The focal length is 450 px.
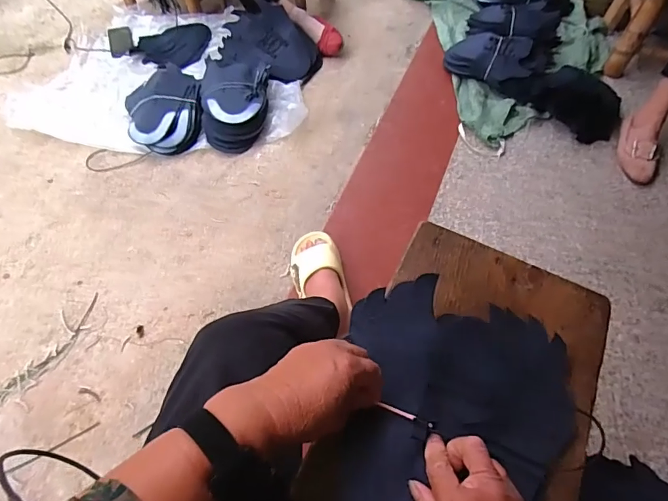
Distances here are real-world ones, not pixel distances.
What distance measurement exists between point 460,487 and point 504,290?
233 mm

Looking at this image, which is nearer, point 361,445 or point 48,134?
point 361,445

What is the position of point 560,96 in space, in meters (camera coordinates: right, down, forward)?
(0.634, -0.431, 1.250)

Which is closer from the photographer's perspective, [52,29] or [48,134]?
[48,134]

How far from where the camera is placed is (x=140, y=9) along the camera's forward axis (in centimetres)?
152.0

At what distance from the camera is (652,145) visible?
119.0 cm

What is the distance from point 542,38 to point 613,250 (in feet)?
2.194

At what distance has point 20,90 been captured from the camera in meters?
1.283

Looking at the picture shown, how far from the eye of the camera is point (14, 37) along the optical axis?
1431mm

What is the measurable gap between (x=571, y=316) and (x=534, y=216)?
68.1 centimetres

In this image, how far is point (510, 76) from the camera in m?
1.266

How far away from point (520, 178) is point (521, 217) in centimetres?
12.7

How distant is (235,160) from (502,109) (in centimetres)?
75.4

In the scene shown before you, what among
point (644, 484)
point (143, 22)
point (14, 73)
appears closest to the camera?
point (644, 484)

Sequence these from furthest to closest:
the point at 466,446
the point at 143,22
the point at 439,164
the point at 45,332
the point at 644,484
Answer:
the point at 143,22
the point at 439,164
the point at 45,332
the point at 644,484
the point at 466,446

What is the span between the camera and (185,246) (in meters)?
1.042

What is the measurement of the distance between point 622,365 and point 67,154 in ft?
4.625

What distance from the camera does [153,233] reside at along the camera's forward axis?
106.3 cm

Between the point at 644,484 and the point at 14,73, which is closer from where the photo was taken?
the point at 644,484

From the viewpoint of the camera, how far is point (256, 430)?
0.314 meters

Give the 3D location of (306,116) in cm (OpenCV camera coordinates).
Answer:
(-7.6, -36.8, 122.2)

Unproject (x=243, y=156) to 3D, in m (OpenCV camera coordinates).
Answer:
(-0.243, -0.251, 1.191)

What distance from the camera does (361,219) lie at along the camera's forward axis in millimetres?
1050
